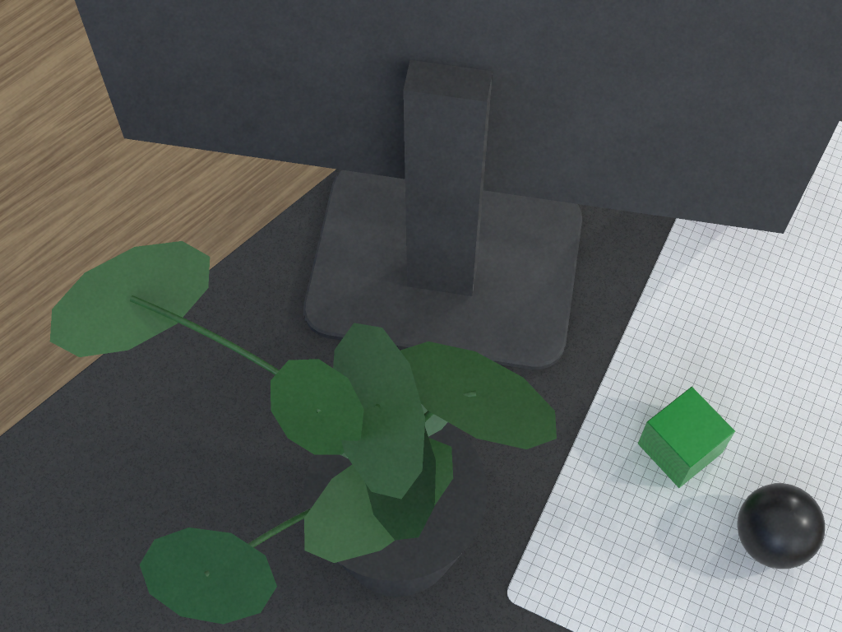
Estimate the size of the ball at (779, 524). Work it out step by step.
True size ≈ 6.2 cm
Edge pixels: (749, 494), (811, 557)
Size in the image = √((811 - 749)² + (557 - 494)²) = 88 px
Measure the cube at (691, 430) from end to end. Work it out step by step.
True size ≈ 6.3 cm
Edge pixels: (656, 463), (714, 410)
Size in the image = √((714 - 656)² + (463 - 410)²) = 79 px
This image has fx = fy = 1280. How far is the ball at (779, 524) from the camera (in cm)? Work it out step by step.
Distance from the camera = focal length × true size / size in the image = 1280 × 6.2 / 88 = 90.2 cm
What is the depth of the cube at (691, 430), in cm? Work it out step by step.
Distance from the camera = focal length × true size / size in the image = 1280 × 6.3 / 79 = 102.1 cm
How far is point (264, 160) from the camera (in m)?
1.921
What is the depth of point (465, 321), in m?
1.059
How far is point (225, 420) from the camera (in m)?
1.029
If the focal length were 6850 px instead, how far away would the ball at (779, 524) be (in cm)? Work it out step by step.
Distance from the camera = focal length × true size / size in the image = 6850 × 6.2 / 88 = 482.6 cm
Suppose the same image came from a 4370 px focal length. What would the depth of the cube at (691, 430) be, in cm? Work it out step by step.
Distance from the camera = focal length × true size / size in the image = 4370 × 6.3 / 79 = 348.5 cm
